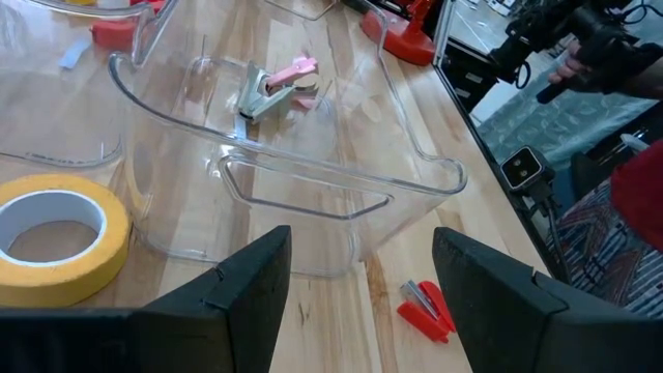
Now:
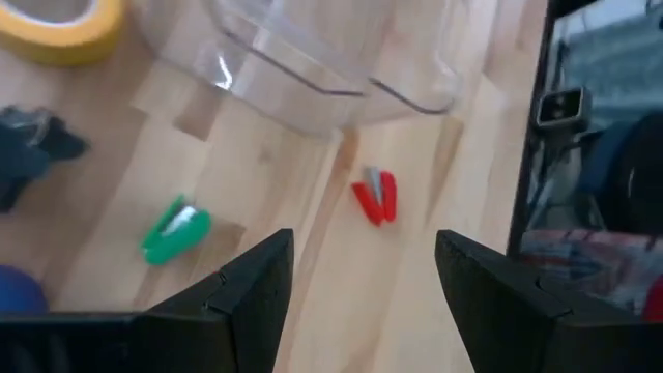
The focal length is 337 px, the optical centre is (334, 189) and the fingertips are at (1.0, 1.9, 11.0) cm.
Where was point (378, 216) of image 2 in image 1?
[441, 330]
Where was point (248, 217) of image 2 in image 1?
out of view
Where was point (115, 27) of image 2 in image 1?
[126, 239]
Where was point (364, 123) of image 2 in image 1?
[378, 245]
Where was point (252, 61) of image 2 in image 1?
[257, 215]
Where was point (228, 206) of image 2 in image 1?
out of view
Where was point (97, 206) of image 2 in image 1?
out of view
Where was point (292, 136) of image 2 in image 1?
[320, 284]
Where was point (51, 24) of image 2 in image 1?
[68, 258]
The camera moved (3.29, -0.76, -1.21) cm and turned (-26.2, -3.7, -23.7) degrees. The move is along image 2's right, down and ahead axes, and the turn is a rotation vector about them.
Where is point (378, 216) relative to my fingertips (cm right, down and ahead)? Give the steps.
Match in image 1: (441, 330)
Lens distortion: small
Without the rotation = (441, 330) rotated by (26.2, 3.7, 23.7) degrees = (422, 205)
Disparity in x = 422 - 378 = 44 px
Pixels from centre = 422 - 334 = 88 px
Depth = (focal length * move right - pixels from centre * move ahead) / disparity = (337 * 3.29 - 88 * (-1.21)) / 44 = (1108.73 - (-106.48)) / 44 = 1215.21 / 44 = 27.6 cm
Right of the camera = (x - centre x) * depth / focal length = (378 - 334) * 27.6 / 337 = 3.6 cm
Down from the camera = (y - centre y) * depth / focal length = (216 - 189) * 27.6 / 337 = 2.2 cm
From the fingertips = (right, down, depth) - fingertips = (3.6, 2.2, 27.6) - (1.0, 1.9, 11.0) = (2.6, 0.3, 16.6) cm
Would closing now pinch that exact spot? no
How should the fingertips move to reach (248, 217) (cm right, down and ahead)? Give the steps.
Match in image 1: out of view, so can't triangulate
Estimated depth ~ 22.7 cm
Right of the camera = (x - centre x) * depth / focal length = (248 - 334) * 22.7 / 337 = -5.8 cm
Down from the camera = (y - centre y) * depth / focal length = (217 - 189) * 22.7 / 337 = 1.9 cm
From the fingertips = (right, down, depth) - fingertips = (-5.8, 1.9, 22.7) - (1.0, 1.9, 11.0) = (-6.8, 0.0, 11.7) cm
Would closing now pinch that exact spot? no
